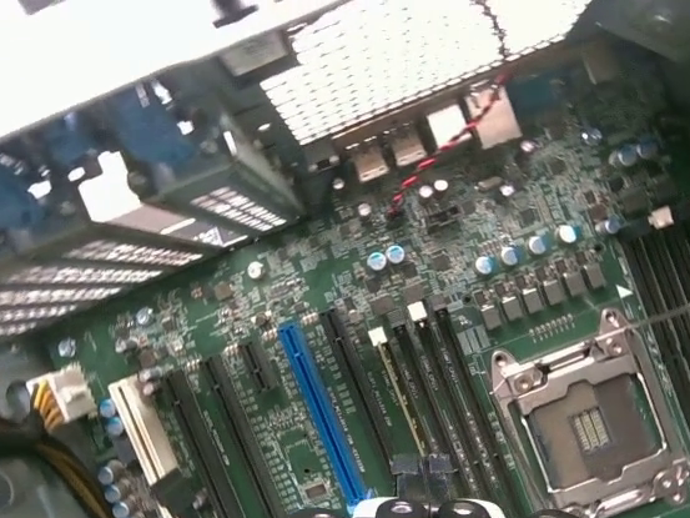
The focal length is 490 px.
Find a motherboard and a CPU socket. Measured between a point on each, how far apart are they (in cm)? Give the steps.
Motherboard: at (532, 321), depth ~ 23.5 cm
CPU socket: at (590, 430), depth ~ 23.7 cm
Gap in the image plane ~ 6.0 cm
Depth gap = 23.7 - 23.5 = 0.2 cm
Straight-line distance = sqrt(gap in the image plane**2 + depth gap**2) = sqrt(6.0**2 + 0.2**2) = 6.0 cm
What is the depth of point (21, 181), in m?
0.119
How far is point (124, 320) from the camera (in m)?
0.238
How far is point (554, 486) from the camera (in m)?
0.235
